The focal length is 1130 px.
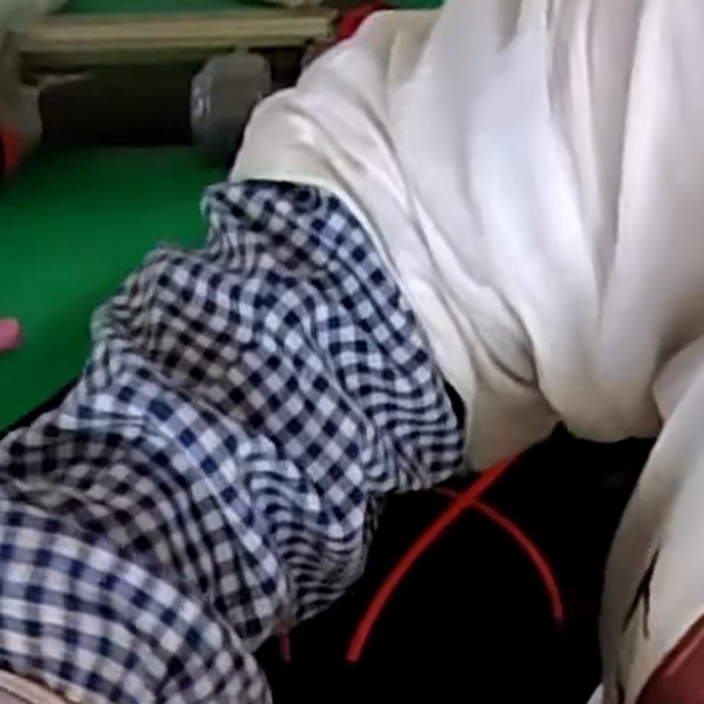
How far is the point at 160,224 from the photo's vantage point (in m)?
0.589

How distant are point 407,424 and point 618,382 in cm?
5.9

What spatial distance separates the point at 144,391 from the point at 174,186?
35.9cm

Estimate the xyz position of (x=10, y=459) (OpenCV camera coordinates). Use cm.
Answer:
(-8.5, 2.6, 27.1)

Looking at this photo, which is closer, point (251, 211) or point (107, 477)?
point (107, 477)

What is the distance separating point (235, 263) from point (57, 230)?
29.8cm

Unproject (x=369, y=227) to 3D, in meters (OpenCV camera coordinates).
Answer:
(0.004, -0.033, 0.320)

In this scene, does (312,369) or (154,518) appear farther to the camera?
(312,369)

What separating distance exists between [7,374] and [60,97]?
166 mm

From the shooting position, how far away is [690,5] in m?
0.257

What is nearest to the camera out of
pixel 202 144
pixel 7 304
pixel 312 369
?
pixel 312 369

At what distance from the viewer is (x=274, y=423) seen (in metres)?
0.293

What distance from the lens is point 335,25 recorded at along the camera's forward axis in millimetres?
684

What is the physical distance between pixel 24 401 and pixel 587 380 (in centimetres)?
29.9

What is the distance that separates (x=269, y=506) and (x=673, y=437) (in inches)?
4.06

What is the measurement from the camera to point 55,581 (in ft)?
0.727

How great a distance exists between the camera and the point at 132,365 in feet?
0.869

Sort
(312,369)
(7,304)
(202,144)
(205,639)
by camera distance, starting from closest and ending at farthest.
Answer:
(205,639)
(312,369)
(7,304)
(202,144)

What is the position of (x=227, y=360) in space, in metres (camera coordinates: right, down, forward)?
(-0.033, 0.002, 0.294)

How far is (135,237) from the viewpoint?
0.582 meters

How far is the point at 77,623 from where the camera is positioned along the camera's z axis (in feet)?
0.728

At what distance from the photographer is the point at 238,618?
269mm

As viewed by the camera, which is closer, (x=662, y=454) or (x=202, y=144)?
(x=662, y=454)
